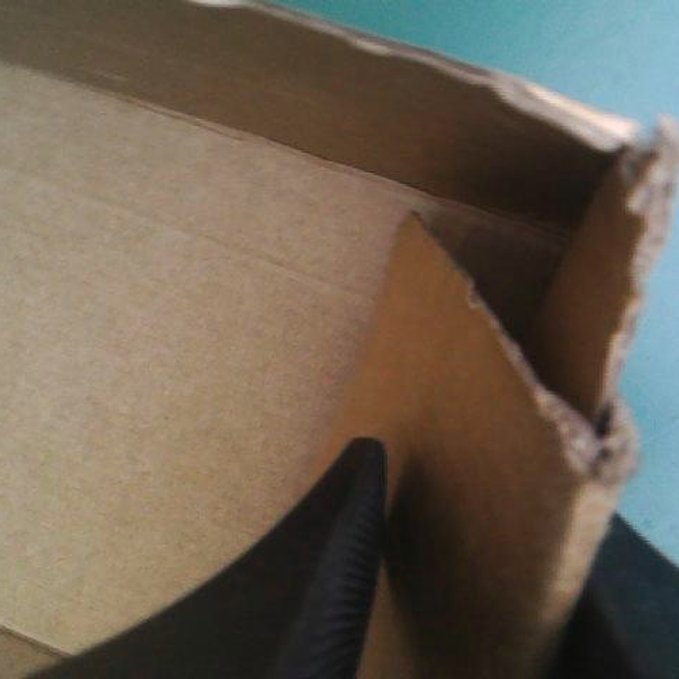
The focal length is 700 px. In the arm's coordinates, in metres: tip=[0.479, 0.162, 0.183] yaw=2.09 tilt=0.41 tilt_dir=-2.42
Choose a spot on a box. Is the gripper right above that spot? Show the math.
Box: at (227, 183)
Spot straight below the gripper: (472, 427)
Gap right in the picture ~ -0.072 m
Gap up in the picture ~ 0.070 m
Picture right, in the arm's axes = (cos(yaw), sin(yaw)) = (cos(2.09), sin(2.09)) = (-0.496, 0.868)
Picture up, in the arm's axes = (-sin(yaw), cos(yaw)) = (-0.868, -0.496)
Move = gap right * picture right + gap up * picture up = -0.072 * (-0.496, 0.868) + 0.070 * (-0.868, -0.496) = (-0.025, -0.097) m
New position = tip + move = (0.479, 0.162) + (-0.025, -0.097) = (0.454, 0.065) m
Distance to move = sqrt((-0.025)**2 + (-0.097)**2) = 0.100 m
Lined up (within 0.02 m)? 0.100 >= 0.02, so no
